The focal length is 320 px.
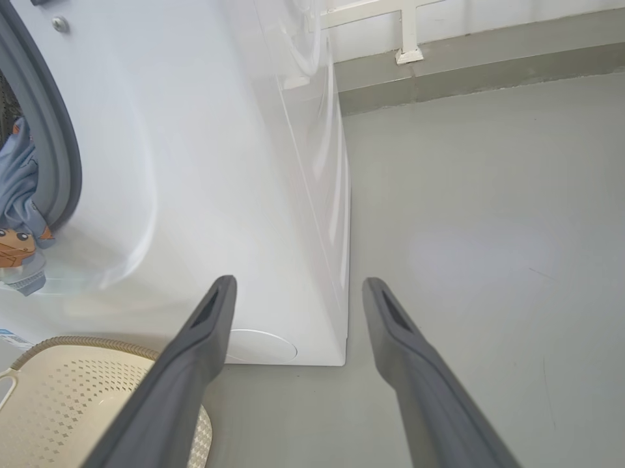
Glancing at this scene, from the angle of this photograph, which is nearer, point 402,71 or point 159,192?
point 159,192

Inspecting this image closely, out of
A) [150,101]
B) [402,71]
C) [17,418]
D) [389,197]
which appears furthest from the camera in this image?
[402,71]

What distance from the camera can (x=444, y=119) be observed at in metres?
0.801

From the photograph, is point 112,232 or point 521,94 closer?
point 112,232

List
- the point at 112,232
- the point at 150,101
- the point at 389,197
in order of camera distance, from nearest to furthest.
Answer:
the point at 150,101 → the point at 112,232 → the point at 389,197

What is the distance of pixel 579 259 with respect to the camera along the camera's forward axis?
1.531 ft

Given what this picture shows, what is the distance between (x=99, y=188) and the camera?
0.242m

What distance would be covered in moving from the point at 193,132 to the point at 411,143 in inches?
26.24

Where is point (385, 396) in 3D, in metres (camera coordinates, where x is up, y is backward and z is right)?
(-0.198, -0.390, 0.088)

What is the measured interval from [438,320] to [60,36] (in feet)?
1.582

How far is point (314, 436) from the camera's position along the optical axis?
374mm

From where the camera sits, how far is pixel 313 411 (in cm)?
39.4

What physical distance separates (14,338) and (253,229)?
535 mm

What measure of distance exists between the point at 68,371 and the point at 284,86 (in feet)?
1.625

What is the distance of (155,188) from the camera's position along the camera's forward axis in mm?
214

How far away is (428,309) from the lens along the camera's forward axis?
46.0cm

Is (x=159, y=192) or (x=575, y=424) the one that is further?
(x=575, y=424)

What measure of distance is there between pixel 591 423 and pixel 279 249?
0.371 meters

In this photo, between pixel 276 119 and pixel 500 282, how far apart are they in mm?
424

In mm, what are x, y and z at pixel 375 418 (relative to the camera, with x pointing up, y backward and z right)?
(-218, -375, 74)

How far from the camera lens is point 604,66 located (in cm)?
77.8

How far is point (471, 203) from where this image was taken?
0.590 m

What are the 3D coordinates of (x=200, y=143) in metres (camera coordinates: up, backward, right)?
(0.054, -0.185, -0.067)
